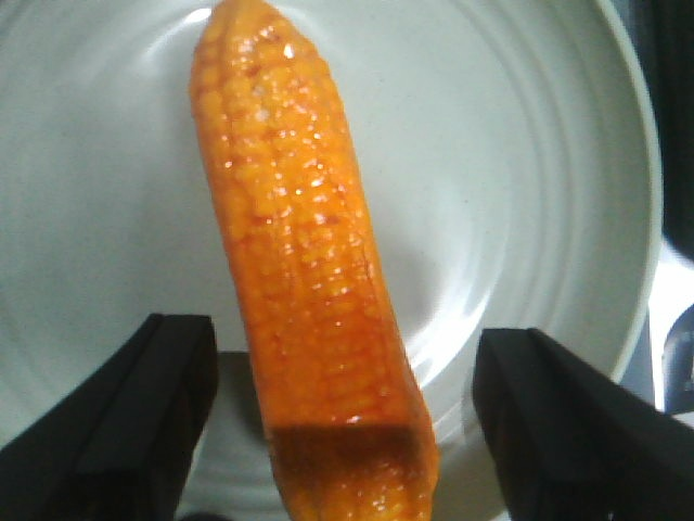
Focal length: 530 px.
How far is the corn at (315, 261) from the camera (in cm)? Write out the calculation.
Real size ≈ 3.1 cm
Edge pixels: (235, 280), (375, 248)
Size in the image = sqrt((375 - 235)^2 + (280 - 248)^2) = 144 px
Depth = focal length * real size / size in the image = 530 * 3.1 / 144 = 11.4 cm
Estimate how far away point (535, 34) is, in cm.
15.0
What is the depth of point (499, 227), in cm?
15.9
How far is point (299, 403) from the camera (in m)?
0.112
